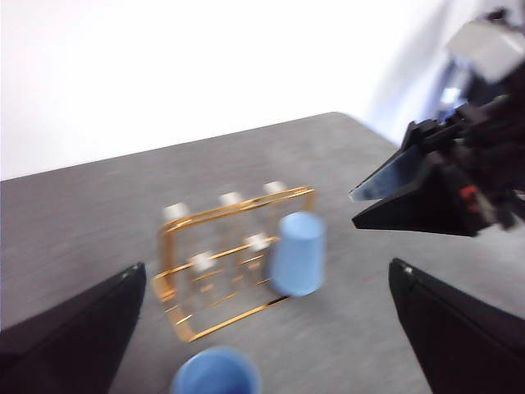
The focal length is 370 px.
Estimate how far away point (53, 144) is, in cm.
73.8
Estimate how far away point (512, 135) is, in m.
0.247
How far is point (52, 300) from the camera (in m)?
0.544
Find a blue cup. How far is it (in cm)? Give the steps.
Location: (298, 258)
Edges: (273, 252), (323, 255)
Span in pixels = sqrt((323 - 273)**2 + (255 - 252)**2) = 50 px
True span ~ 7.7 cm
Depth = focal length * true span / span in pixels = 370 * 7.7 / 50 = 57.0 cm
